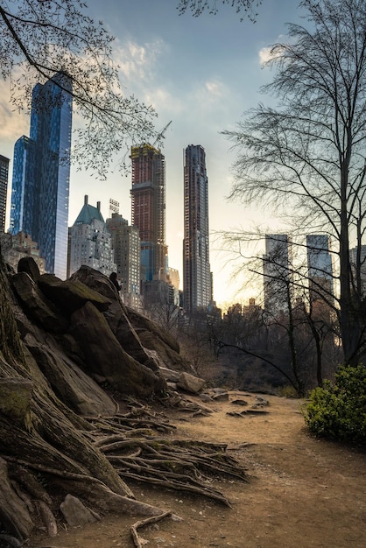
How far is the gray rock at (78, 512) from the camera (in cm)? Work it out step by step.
Edges: (65, 496), (92, 523)
Physical size ≈ 31.1 cm
Size in the image = √((92 - 65)² + (523 - 496)²) = 38 px
Focal length ≈ 390 px
Depth = focal length × physical size / size in the image = 390 × 31.1 / 38 = 319.2 cm
